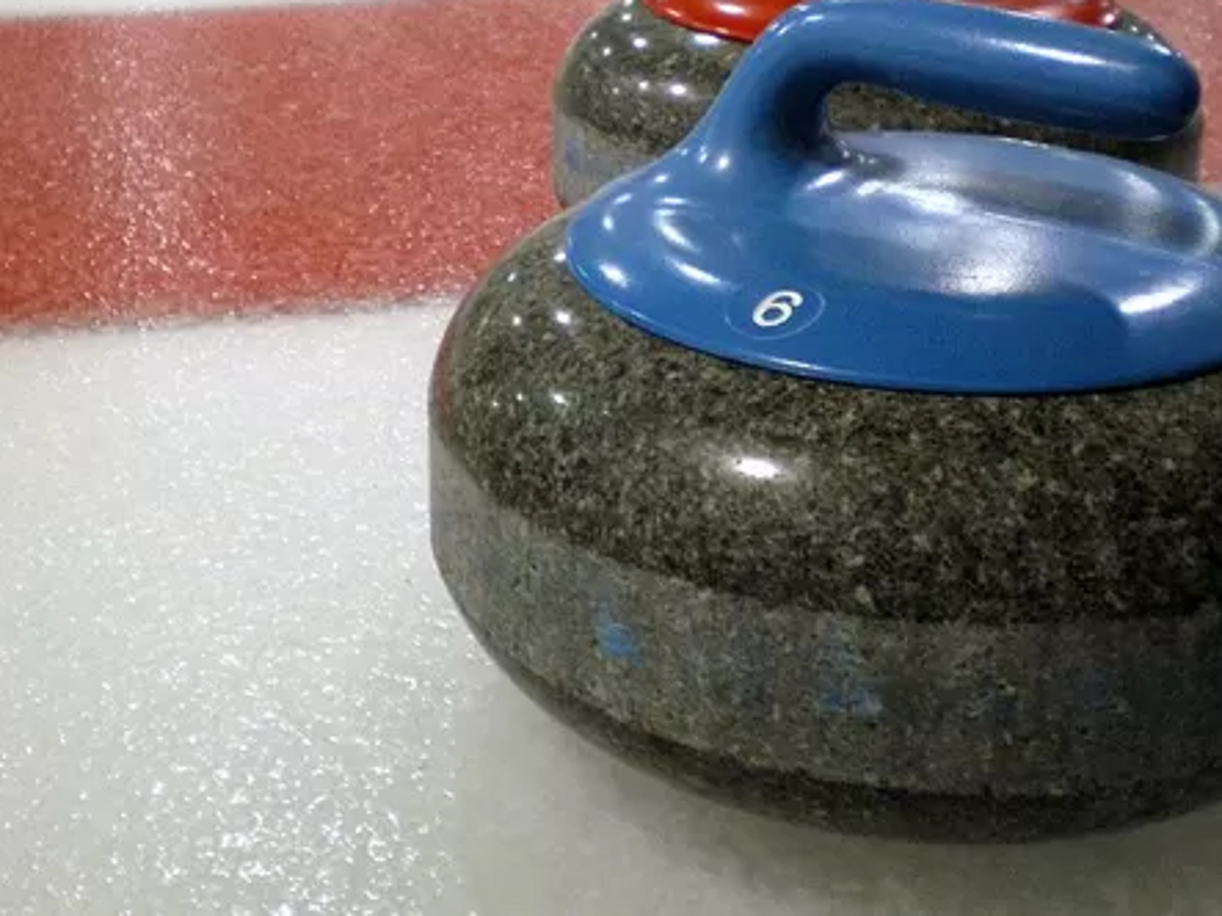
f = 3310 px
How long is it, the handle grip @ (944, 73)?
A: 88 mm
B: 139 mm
B: 139 mm
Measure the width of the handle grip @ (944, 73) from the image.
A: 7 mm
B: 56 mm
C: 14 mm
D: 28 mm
D: 28 mm
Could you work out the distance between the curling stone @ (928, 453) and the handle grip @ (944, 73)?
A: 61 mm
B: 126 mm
B: 126 mm
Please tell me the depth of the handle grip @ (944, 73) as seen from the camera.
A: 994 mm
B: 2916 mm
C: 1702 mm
A: 994 mm
